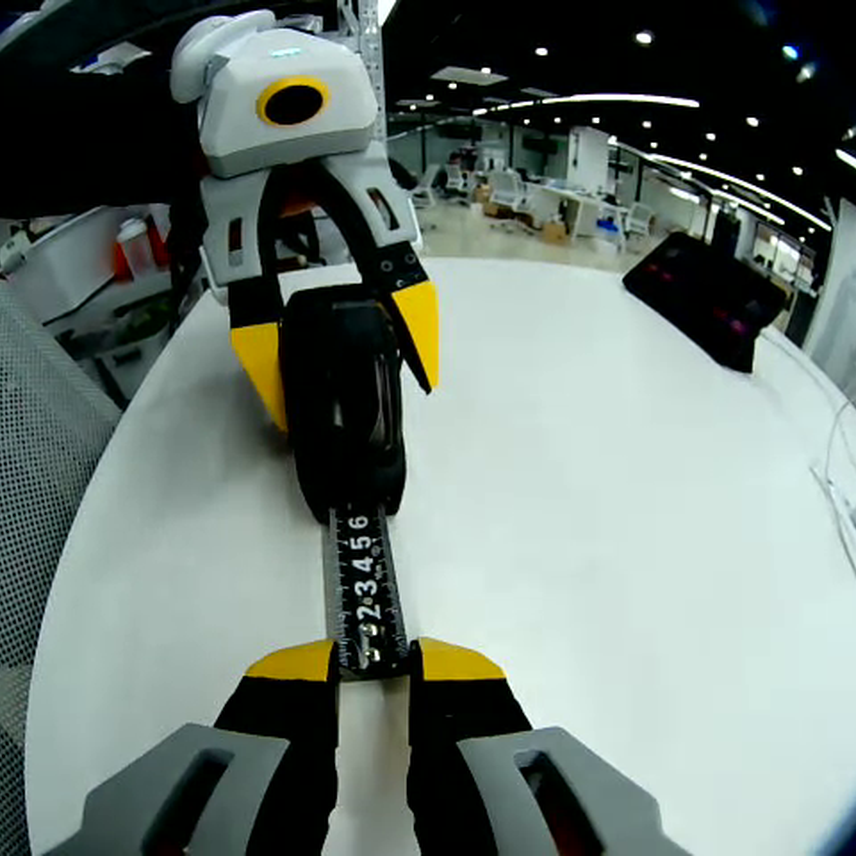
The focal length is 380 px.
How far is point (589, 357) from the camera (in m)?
0.259
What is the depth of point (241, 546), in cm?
15.7
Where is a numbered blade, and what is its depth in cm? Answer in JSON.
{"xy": [368, 632], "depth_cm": 11.8}
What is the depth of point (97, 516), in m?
0.172
